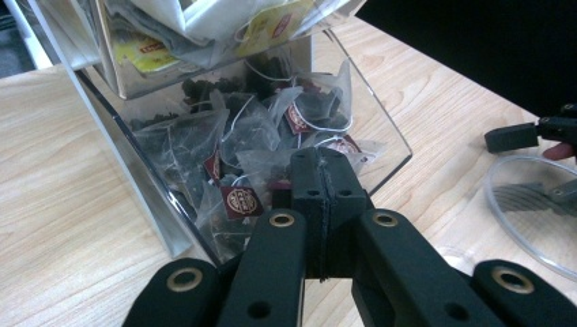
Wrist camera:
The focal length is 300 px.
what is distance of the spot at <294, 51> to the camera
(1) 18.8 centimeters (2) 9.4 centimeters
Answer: (1)
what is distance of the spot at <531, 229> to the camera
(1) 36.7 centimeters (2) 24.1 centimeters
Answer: (2)
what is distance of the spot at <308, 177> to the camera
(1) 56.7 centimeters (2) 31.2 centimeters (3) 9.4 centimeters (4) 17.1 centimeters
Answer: (3)
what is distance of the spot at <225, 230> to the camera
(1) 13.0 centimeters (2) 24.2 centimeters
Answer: (1)
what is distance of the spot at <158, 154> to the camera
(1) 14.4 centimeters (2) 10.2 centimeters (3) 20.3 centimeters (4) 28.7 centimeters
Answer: (1)
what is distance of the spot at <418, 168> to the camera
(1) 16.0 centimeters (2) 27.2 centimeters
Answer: (2)
